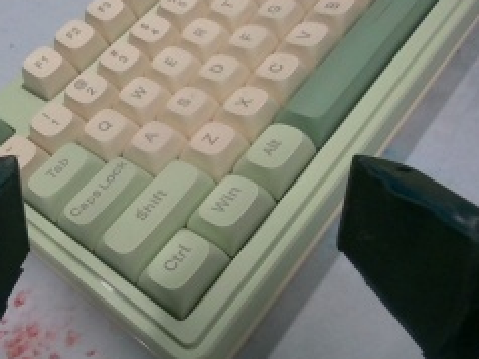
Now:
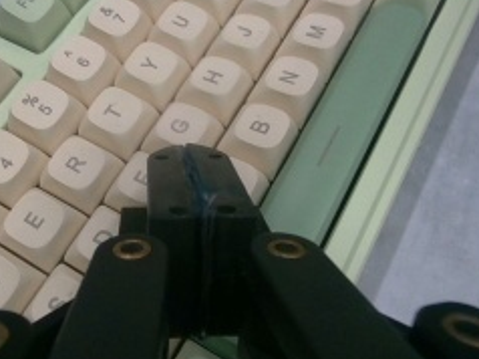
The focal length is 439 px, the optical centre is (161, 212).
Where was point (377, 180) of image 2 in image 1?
[422, 38]
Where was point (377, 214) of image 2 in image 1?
[421, 59]
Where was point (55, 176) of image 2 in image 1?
[187, 38]
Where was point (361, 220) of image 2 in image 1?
[407, 61]
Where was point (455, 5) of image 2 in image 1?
out of view
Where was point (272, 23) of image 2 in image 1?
out of view
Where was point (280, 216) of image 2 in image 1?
[343, 52]
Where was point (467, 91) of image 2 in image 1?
out of view
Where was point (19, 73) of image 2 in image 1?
out of view
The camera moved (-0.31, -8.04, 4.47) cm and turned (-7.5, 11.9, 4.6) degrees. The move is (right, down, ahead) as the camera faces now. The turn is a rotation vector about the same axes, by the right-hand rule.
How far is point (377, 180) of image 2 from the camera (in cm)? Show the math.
Match in image 1: (422, 38)
Lens distortion: small
With the camera's turn undone = (422, 38) rotated by (7.5, -11.9, -4.6) degrees = (307, -29)
Shift in y = -29 - 180 = -209 px
Pixels from centre = -29 - 212 = -241 px
Depth = (focal length * move down - pixels from centre * move ahead) / shift = (439 * (-8.04) - (-241) * 4.47) / (-209) = (-3529.56 - (-1077.27)) / (-209) = -2452.29 / (-209) = 11.7 cm
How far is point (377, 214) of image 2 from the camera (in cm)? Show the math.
Match in image 1: (421, 59)
Lens distortion: small
With the camera's turn undone = (421, 59) rotated by (7.5, -11.9, -4.6) degrees = (306, -8)
Shift in y = -8 - 214 = -222 px
Pixels from centre = -8 - 212 = -220 px
Depth = (focal length * move down - pixels from centre * move ahead) / shift = (439 * (-8.04) - (-220) * 4.47) / (-222) = (-3529.56 - (-983.4)) / (-222) = -2546.16 / (-222) = 11.5 cm
